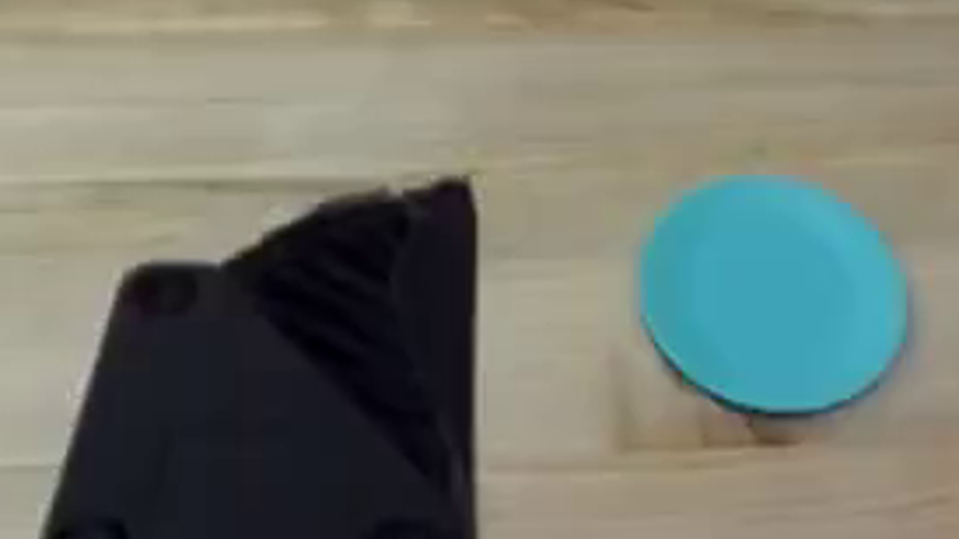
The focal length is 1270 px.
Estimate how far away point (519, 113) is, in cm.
62.0
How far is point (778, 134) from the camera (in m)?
0.609
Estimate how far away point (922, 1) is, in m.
0.657
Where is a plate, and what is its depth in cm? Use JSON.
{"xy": [771, 267], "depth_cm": 56.3}
